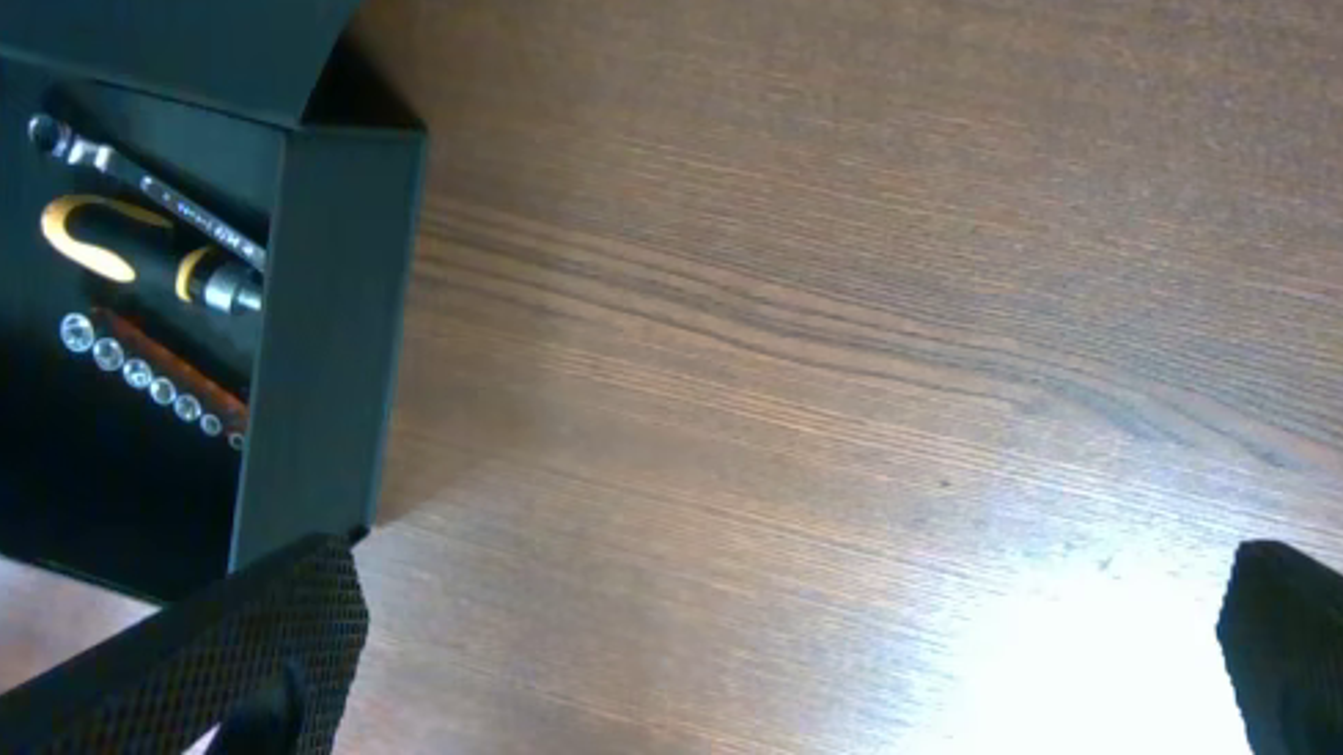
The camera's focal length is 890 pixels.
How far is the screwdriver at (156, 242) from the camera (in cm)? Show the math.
Physical size ≈ 2.9 cm
Edges: (143, 285), (165, 217)
Size in the image = √((165 − 143)² + (285 − 217)²) = 71 px
Depth = focal length × physical size ÷ size in the image = 890 × 2.9 ÷ 71 = 36.4 cm
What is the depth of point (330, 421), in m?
0.34
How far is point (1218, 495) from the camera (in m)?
0.34
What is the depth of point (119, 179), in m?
0.38
